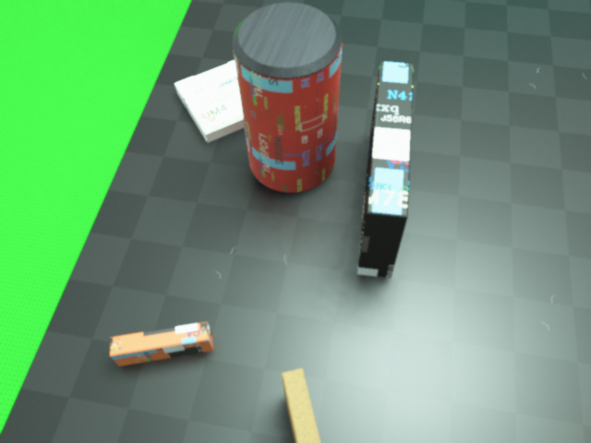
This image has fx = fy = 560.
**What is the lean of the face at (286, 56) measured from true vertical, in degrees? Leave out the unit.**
90

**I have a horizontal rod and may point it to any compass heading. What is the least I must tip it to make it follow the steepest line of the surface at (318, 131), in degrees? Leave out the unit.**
90

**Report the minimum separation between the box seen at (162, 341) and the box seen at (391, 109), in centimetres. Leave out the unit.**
10

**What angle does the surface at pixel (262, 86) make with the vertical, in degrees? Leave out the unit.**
0

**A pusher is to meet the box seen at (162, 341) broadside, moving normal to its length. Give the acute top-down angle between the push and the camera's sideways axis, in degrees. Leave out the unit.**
83

